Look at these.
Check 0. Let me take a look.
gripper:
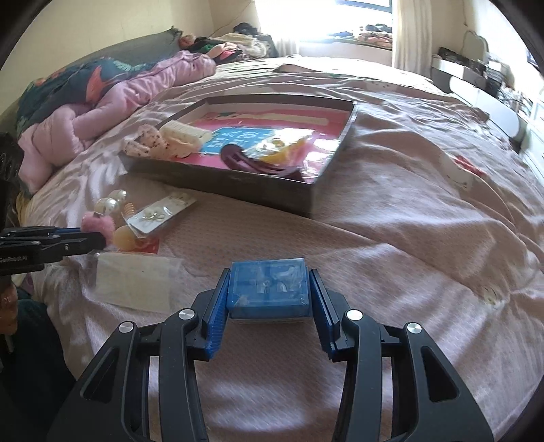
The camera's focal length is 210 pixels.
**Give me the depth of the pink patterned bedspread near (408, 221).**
about 13.5 cm

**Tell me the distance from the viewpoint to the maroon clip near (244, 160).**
about 21.4 cm

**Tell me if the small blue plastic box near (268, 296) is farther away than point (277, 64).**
no

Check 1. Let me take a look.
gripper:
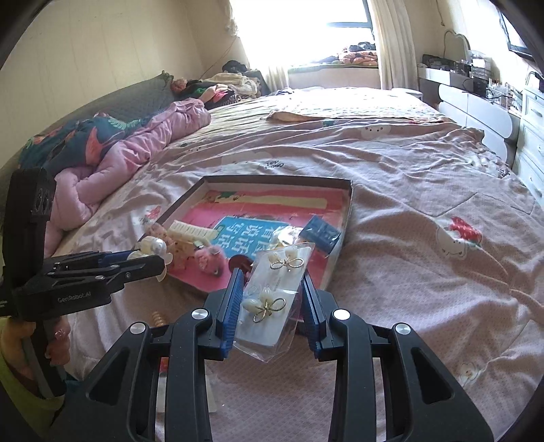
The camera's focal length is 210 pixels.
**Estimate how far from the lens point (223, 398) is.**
about 14.0 cm

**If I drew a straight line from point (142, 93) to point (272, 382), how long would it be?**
about 227.1 cm

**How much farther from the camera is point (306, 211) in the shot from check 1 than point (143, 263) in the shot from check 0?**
19.2 cm

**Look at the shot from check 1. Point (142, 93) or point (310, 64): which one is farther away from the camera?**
point (310, 64)

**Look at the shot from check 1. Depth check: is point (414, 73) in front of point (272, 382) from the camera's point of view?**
no

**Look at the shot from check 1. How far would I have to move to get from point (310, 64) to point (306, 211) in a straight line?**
about 275.6 cm

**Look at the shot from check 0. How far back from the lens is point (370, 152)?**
about 21.3 cm

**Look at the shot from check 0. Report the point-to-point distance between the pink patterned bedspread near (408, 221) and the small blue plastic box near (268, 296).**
about 11.9 cm

